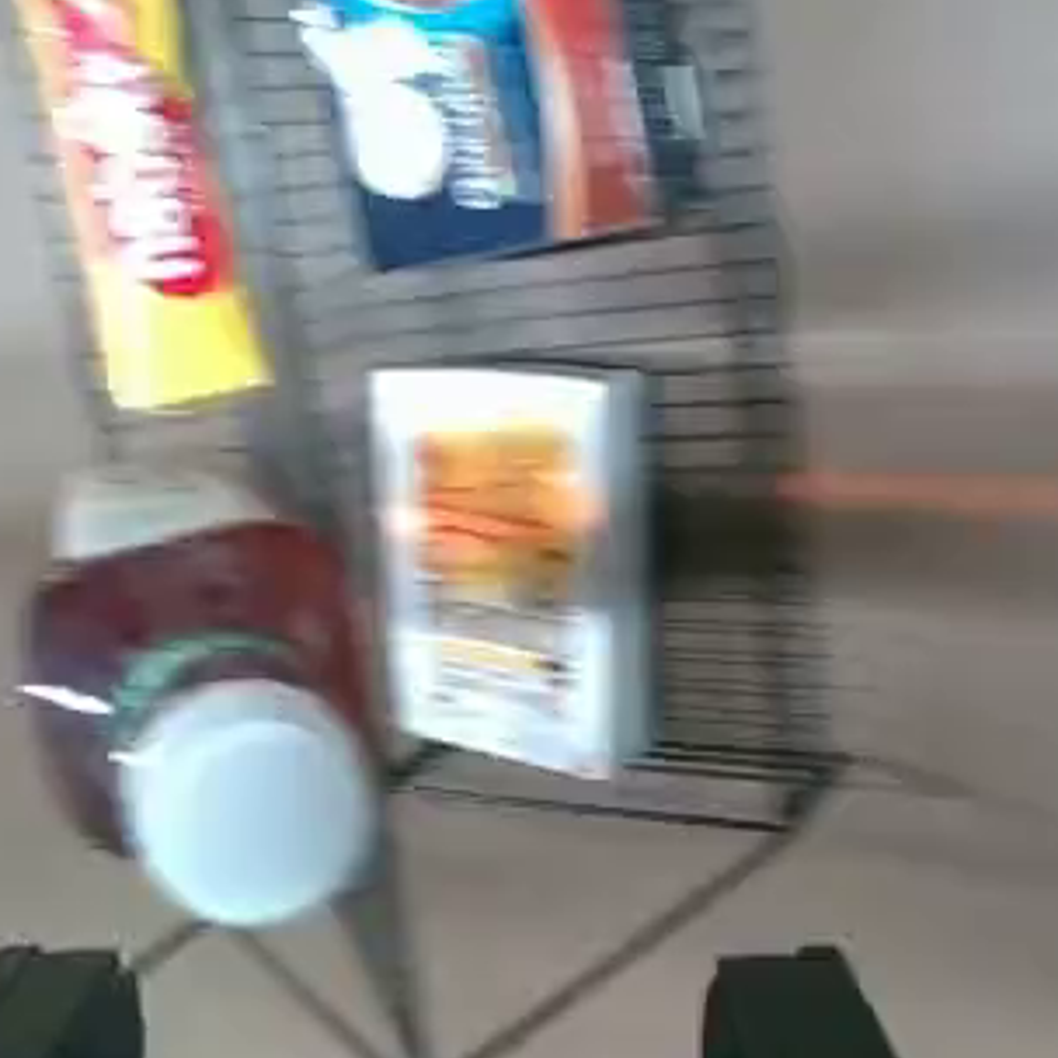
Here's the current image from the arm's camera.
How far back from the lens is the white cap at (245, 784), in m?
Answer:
0.222m
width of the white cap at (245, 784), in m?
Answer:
0.040m
